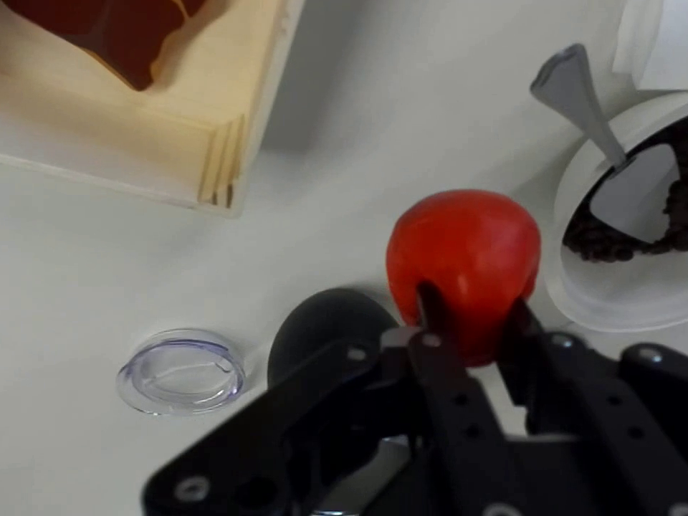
Q: Judging by depth only, is the spot at (420,31) nearer to the viewer than the spoon at (566,101)? True or false?
A: false
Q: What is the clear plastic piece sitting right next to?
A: a dark, rounded object
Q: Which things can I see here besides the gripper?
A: A shiny red object, a white bowl of small dark pieces with a utensil in it, a pale wooden box with a reddish-brown item inside, a clear plastic piece, a dark rounded object and something white in the top right corner.
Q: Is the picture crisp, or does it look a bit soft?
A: a bit soft and blurry
Q: whats closer to the camera the spot at (340,197) or the spot at (370,53)
A: the spot at (370,53)
